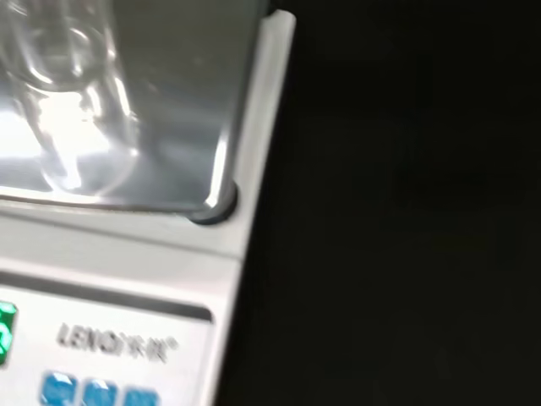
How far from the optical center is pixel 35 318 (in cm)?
20.5

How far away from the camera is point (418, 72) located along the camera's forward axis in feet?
1.025

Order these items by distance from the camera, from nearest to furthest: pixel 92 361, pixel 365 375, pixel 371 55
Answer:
pixel 92 361, pixel 365 375, pixel 371 55

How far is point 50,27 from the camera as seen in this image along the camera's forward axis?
0.235m

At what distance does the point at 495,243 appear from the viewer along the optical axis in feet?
0.925

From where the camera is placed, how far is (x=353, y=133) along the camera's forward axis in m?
0.292

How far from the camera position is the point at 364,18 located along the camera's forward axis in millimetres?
323

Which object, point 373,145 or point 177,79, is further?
point 373,145

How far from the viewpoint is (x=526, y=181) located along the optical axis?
29.4cm

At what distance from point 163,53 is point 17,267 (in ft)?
0.374

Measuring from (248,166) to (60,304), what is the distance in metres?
0.100

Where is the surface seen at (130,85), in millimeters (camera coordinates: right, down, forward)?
(-64, -53, 232)

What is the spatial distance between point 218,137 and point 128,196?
0.047 metres

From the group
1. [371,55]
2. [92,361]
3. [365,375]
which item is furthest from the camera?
[371,55]

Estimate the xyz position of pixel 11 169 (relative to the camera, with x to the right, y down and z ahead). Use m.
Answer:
(-0.102, -0.013, 0.203)

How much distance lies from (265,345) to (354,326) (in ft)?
0.153

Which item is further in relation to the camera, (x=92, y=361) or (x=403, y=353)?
(x=403, y=353)

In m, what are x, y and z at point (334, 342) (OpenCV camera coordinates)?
(0.031, 0.069, 0.258)

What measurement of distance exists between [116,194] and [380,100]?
16.7cm

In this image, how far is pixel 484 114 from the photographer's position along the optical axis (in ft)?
1.009

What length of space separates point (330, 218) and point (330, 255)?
2.0 cm

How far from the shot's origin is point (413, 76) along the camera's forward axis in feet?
1.021

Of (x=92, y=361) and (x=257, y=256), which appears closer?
(x=92, y=361)
